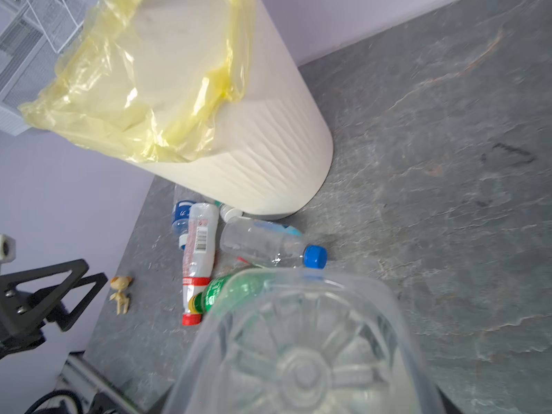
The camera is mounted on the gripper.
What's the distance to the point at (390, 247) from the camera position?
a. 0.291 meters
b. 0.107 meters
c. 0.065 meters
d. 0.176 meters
a.
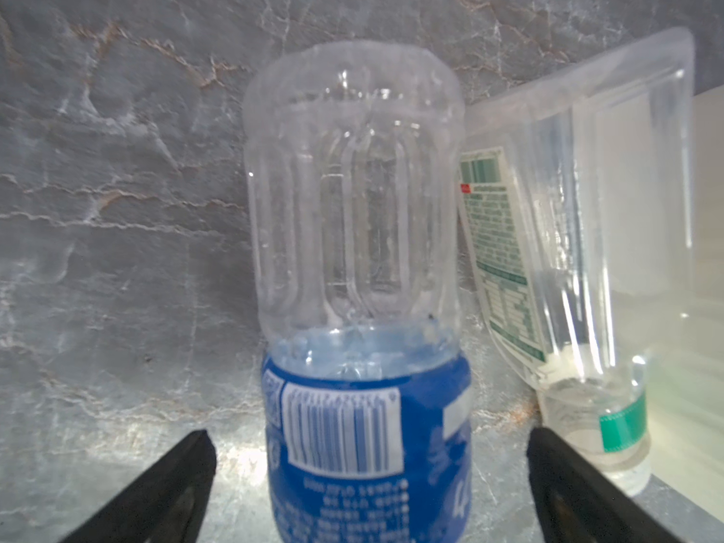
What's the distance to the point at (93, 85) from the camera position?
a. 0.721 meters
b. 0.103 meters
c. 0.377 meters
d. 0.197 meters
b.
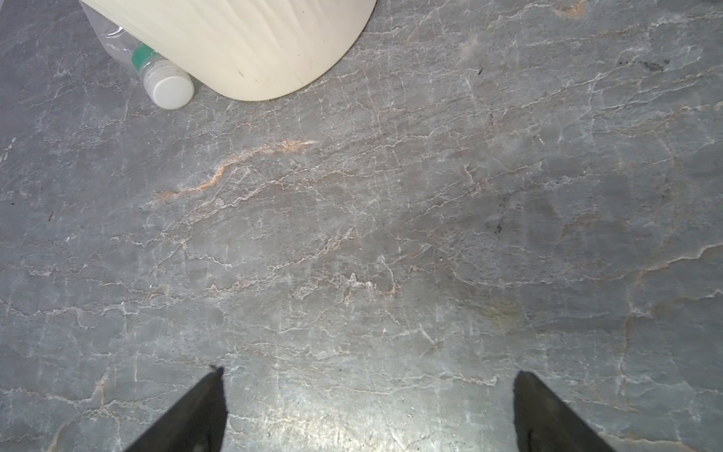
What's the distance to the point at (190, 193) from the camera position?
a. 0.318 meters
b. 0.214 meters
a.
